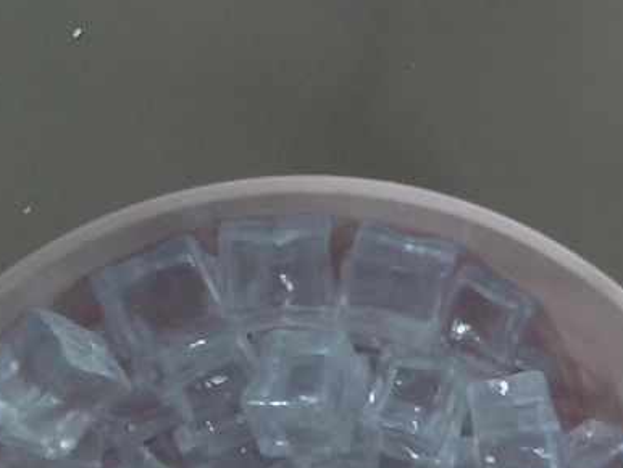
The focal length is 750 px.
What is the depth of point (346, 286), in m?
0.164
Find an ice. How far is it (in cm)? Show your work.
Location: (394, 273)
Edge pixels: (381, 342), (404, 235)
Apparent span = sqrt((404 - 381)**2 + (342 - 235)**2) = 109 px
Actual span ~ 2.5 cm
Depth = focal length * actual span / apparent span = 750 * 2.5 / 109 = 17.2 cm
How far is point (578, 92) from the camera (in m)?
0.252
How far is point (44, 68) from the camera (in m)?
0.245
